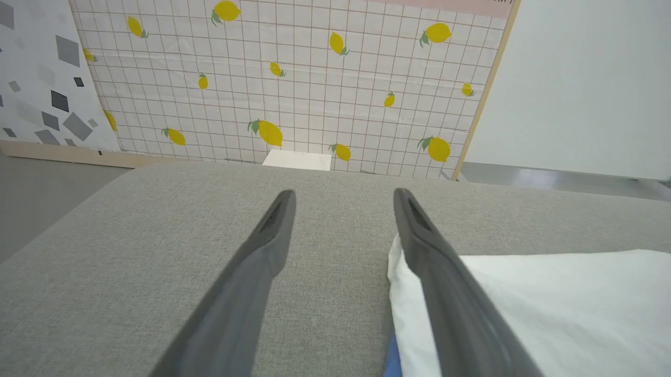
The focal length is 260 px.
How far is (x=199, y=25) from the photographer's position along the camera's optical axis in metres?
0.724

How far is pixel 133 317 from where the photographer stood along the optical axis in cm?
19.1

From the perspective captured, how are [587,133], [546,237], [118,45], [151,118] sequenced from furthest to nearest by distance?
1. [587,133]
2. [151,118]
3. [118,45]
4. [546,237]

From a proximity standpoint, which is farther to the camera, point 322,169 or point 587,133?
point 587,133

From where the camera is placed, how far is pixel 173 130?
910mm

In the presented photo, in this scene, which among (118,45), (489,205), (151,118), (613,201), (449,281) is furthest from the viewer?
(151,118)

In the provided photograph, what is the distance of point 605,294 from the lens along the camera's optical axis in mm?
231

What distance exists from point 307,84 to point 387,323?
0.742 metres

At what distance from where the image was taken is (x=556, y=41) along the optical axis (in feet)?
2.775

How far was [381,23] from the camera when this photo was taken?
70.8 cm

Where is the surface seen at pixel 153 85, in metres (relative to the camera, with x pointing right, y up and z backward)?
(-0.588, 0.312, -0.824)

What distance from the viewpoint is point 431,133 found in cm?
87.3

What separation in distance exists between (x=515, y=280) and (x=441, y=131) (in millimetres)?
705

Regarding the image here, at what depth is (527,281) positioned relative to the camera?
0.239m

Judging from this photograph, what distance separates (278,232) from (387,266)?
0.185 m

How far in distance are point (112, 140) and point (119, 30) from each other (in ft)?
1.352

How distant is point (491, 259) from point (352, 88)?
66.7cm

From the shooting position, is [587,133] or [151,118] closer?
[151,118]

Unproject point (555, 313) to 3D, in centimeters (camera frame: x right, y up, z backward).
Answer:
(19.1, -11.5, -21.2)

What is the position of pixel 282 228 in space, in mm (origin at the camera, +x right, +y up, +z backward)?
(-18, -17, -92)

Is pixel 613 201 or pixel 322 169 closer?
pixel 613 201

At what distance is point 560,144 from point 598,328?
1.160 m

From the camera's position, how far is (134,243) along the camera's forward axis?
0.257m
